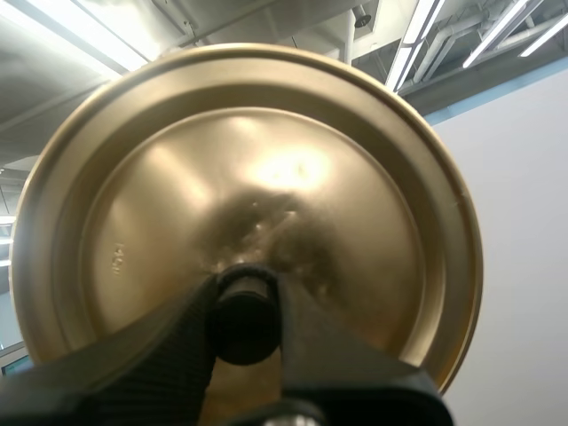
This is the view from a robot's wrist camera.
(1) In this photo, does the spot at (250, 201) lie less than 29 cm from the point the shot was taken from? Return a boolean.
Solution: True
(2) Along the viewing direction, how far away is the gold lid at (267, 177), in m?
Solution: The range from the camera to the gold lid at (267, 177) is 0.129 m.
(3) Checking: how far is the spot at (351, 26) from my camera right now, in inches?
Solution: The spot at (351, 26) appears at a camera distance of 113.4 in.
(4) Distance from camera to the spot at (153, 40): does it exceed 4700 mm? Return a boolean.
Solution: False
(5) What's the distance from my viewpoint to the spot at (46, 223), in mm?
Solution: The depth of the spot at (46, 223) is 123 mm.
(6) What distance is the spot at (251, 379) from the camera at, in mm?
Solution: From the viewpoint of this photo, the spot at (251, 379) is 143 mm away.
